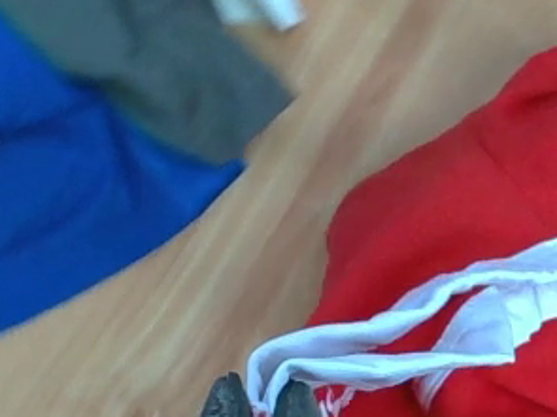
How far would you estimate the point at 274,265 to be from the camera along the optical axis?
0.32 m

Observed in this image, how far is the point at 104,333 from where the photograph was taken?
320mm

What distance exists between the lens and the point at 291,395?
0.426 ft

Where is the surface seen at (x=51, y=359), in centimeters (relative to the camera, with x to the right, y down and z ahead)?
(-9.0, 6.0, 32.0)

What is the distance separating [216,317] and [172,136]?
0.07 metres

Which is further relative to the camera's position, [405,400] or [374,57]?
[374,57]

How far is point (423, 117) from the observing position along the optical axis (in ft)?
1.05

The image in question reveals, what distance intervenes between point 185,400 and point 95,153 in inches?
3.95

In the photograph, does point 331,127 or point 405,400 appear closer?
point 405,400

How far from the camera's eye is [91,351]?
0.32 meters

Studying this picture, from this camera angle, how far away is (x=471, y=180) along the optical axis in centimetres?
25.5

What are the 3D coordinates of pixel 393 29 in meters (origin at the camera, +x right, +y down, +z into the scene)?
(0.045, -0.069, 0.327)

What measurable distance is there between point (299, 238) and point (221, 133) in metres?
0.06

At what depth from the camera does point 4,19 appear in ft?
0.90

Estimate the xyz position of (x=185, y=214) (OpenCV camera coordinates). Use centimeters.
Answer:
(-3.6, 0.3, 31.6)

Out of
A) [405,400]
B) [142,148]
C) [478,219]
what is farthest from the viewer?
[142,148]

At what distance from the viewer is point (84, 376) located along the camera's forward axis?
0.32 m

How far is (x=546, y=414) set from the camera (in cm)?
26.5

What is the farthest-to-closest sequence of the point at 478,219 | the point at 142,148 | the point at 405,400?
1. the point at 142,148
2. the point at 405,400
3. the point at 478,219

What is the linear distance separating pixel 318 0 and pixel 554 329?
156mm

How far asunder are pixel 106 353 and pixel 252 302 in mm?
61

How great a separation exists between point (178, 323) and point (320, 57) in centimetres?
11.8
